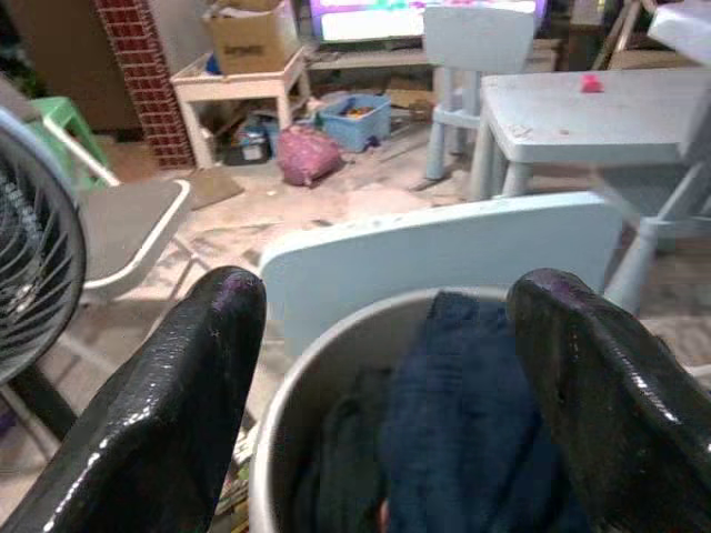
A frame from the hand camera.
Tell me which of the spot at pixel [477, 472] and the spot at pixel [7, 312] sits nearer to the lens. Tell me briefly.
The spot at pixel [477, 472], it seems.
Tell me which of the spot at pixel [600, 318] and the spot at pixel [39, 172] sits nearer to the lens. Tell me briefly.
The spot at pixel [600, 318], it seems.
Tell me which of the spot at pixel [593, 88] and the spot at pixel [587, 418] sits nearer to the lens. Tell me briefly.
The spot at pixel [587, 418], it seems.
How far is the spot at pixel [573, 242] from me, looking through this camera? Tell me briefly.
Maybe 465 millimeters.
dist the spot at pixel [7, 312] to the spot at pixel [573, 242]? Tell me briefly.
Looks like 547 millimeters.
